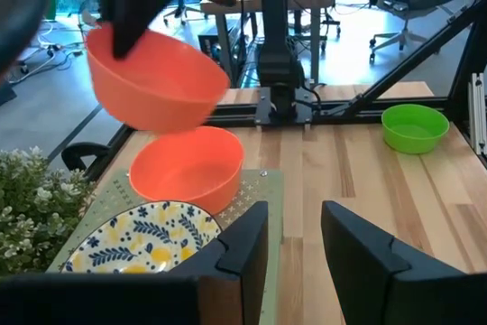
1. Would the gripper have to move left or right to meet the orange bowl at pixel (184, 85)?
left
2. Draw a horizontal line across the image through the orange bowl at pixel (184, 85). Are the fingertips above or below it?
below
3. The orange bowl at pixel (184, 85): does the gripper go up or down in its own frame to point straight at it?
up
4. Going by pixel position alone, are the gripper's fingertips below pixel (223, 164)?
yes
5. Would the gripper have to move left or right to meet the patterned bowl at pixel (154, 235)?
left
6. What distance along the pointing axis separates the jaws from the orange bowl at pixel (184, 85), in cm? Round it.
21 centimetres
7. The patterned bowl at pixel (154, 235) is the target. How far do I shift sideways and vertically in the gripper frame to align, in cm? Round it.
left: 11 centimetres / down: 9 centimetres
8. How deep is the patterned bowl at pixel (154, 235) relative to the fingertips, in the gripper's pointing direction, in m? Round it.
0.12 metres
